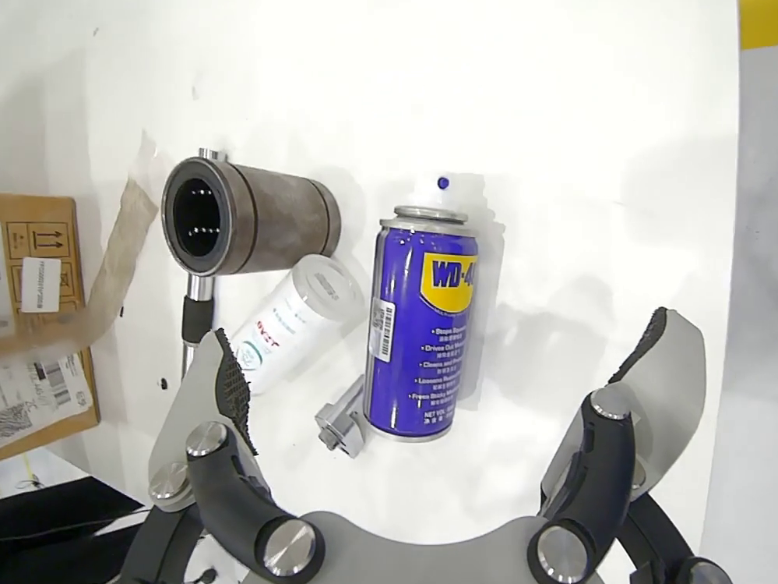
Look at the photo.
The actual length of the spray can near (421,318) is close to 101 millimetres.
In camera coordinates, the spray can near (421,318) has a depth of 152 millimetres.
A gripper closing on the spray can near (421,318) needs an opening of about 42 millimetres.
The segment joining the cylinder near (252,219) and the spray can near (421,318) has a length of 82 millimetres.
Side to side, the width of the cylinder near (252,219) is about 48 millimetres.
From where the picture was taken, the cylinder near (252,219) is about 158 millimetres away.
